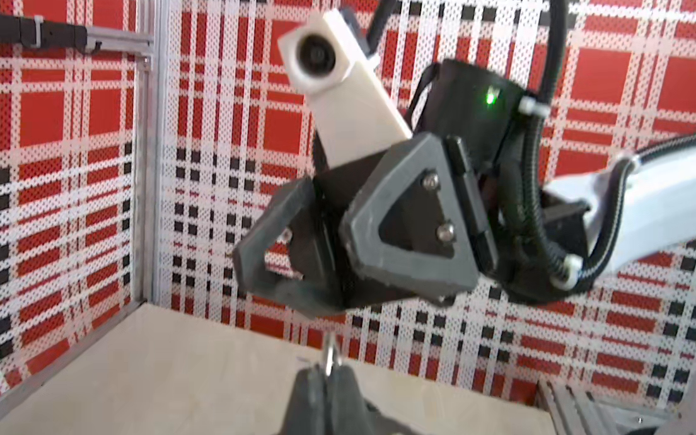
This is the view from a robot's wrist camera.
Calculate the distance from the surface at (671,257) to the surface at (19,260).
Answer: approx. 94.9 cm
Camera-to-surface at (19,260) range?
Answer: approx. 58.9 cm
What's the as-the-crow-flies distance from the surface at (110,345) to the surface at (210,133)?
Answer: approx. 36.1 cm
Which is closer to the camera if you compare the surface at (110,345) and the surface at (36,53)?
Answer: the surface at (36,53)
Depth reading at the surface at (122,86)?
Answer: approx. 68.3 cm
Could you estimate how far the surface at (210,133) is from the camera?
Answer: approx. 75.5 cm
What distance is the surface at (671,257) from the camera at?
Answer: approx. 68.0 cm
distance camera the surface at (59,367)
Answer: approx. 66.0 cm
